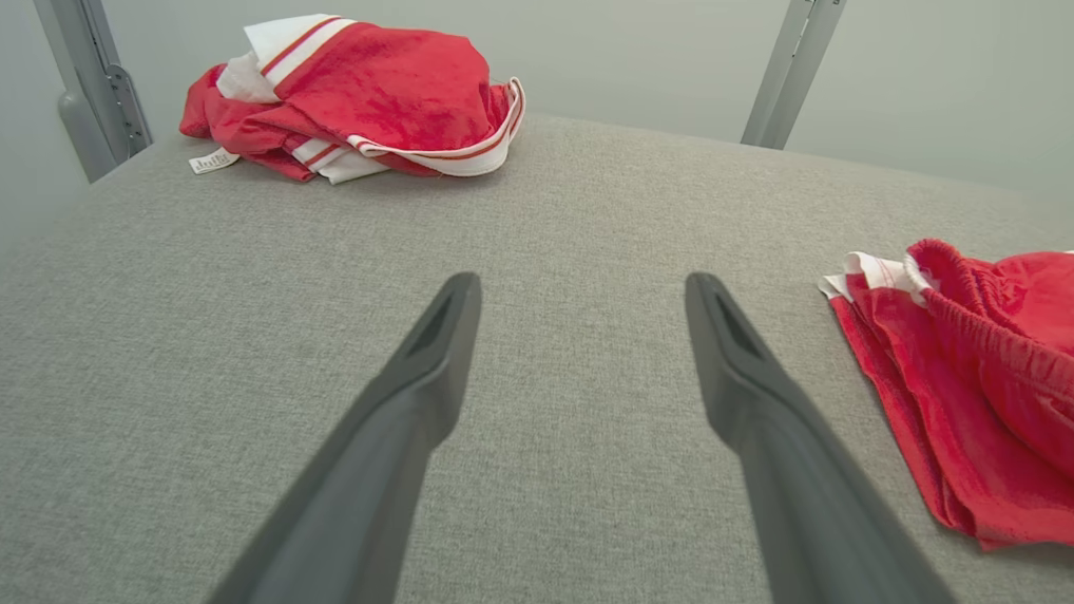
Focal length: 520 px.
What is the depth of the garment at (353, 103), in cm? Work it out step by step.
True size: about 10.1 cm
Opposite edges: (342, 180), (366, 23)
Apparent size = sqrt((366 - 342)^2 + (180 - 23)^2) = 159 px
Distance = focal length * true size / apparent size = 520 * 10.1 / 159 = 33.0 cm
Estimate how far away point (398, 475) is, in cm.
6.9
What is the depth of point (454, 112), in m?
0.321
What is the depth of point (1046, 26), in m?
0.686
